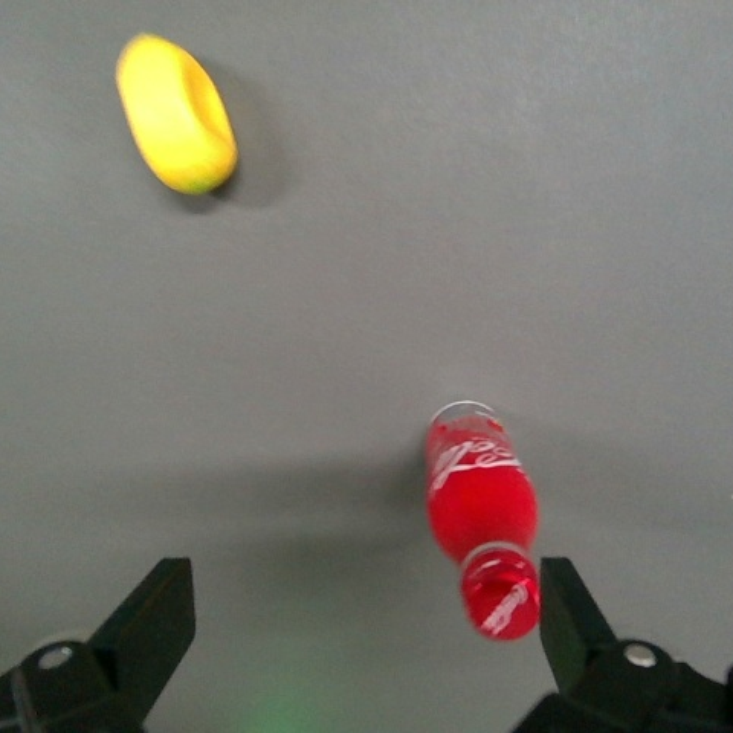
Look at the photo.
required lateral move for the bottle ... Right.
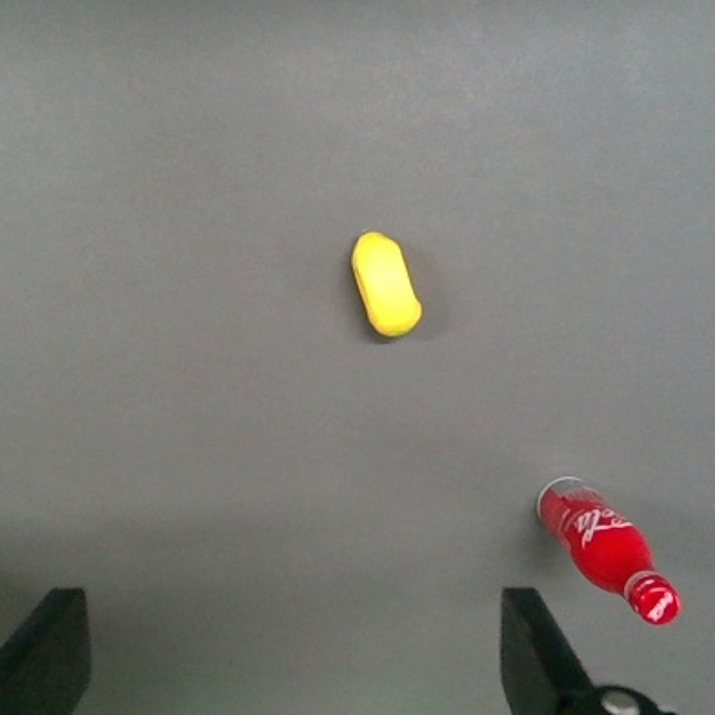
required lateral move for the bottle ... Right.
